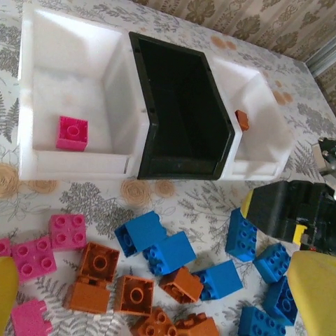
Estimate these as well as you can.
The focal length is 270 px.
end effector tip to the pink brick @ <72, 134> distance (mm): 243
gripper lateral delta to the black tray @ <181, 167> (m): right: 0.04
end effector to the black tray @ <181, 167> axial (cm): 23
